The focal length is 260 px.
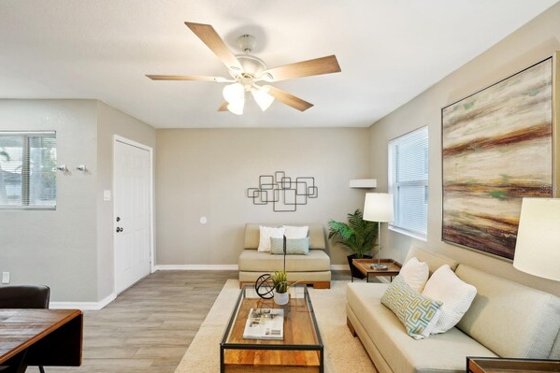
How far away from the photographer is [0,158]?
319 cm

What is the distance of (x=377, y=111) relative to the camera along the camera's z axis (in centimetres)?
379

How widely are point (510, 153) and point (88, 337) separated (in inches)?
154

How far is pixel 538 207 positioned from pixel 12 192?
15.8 feet

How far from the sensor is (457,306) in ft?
5.84

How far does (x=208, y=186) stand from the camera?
15.6ft

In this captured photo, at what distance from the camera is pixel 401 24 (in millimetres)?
1742

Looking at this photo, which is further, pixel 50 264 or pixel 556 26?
pixel 50 264

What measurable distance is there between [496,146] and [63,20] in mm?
3054

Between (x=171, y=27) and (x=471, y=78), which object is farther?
(x=471, y=78)

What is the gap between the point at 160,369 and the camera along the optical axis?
6.88 feet

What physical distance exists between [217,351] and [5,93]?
3659 millimetres

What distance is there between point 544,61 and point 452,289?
60.2 inches

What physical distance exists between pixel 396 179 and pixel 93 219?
4037 mm

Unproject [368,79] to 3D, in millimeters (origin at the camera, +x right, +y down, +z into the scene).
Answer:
(877, -1058, 2651)

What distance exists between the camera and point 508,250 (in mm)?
1839

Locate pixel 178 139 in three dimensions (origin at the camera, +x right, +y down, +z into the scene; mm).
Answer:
(-1849, -846, 4742)

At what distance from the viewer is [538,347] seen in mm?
1417

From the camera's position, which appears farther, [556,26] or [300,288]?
[300,288]

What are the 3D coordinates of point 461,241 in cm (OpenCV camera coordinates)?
(157, 48, 233)

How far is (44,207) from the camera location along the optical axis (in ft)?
10.3

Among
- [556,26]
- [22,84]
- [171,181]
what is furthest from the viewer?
[171,181]

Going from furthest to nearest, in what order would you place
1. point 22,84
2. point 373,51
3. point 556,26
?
point 22,84, point 373,51, point 556,26
